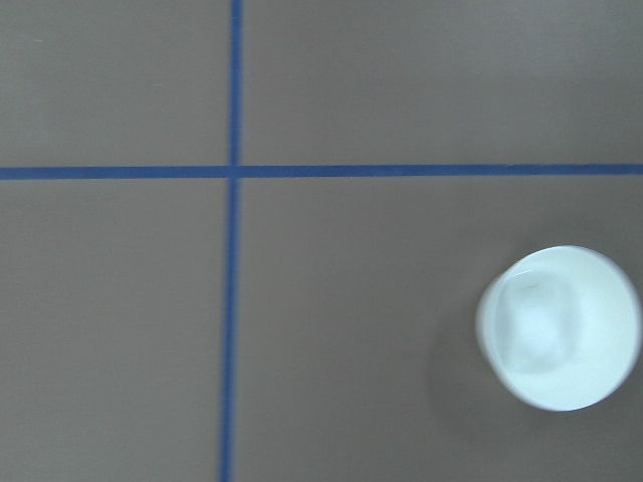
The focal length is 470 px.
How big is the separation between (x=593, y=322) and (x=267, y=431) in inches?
10.38

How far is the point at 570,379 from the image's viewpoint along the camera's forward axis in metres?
0.360

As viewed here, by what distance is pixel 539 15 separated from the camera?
1.257 feet

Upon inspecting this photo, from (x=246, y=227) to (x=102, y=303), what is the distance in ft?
0.374

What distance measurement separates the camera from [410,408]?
0.361m

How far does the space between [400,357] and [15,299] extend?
27.9cm

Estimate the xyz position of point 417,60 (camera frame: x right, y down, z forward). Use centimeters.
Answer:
(7.5, -14.4, 36.6)

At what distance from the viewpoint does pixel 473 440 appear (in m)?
0.368

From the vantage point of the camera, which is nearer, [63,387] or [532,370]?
[63,387]

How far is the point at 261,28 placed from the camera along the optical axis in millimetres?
349

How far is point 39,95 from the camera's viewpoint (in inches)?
12.78

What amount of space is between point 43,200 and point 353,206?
0.720ft

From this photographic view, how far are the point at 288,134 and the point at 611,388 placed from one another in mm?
311

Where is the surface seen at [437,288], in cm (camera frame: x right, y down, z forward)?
(9.0, 3.5, 36.6)

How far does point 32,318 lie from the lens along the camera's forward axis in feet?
1.058

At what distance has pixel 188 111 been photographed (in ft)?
1.114

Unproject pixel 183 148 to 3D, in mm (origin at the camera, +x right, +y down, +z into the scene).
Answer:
(-100, -69, 338)

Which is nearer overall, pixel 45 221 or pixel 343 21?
pixel 45 221

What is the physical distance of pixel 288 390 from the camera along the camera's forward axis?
0.347 meters

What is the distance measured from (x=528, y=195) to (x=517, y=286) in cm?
7.5
